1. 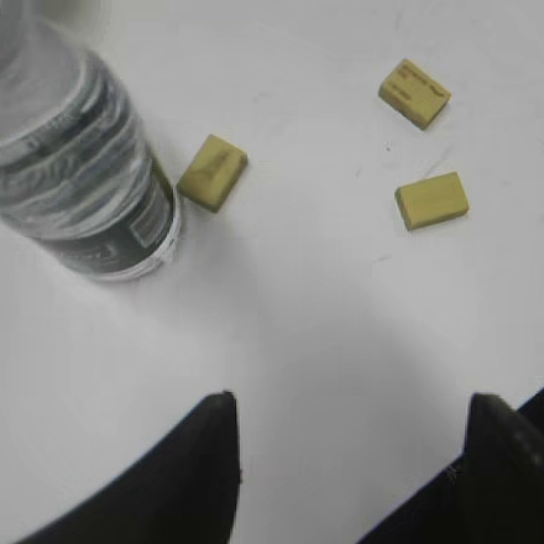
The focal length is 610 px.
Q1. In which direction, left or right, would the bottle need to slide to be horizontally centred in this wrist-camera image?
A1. Right

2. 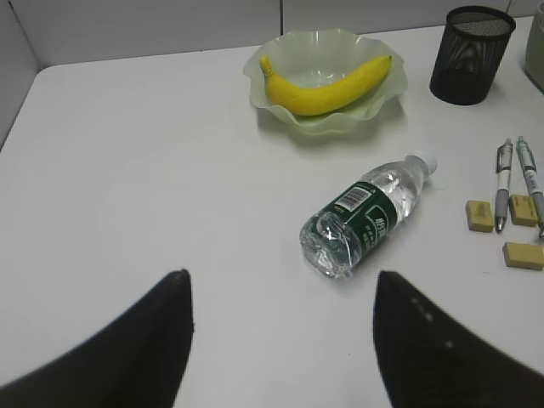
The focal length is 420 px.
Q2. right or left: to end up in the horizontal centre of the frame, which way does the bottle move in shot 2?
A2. Left

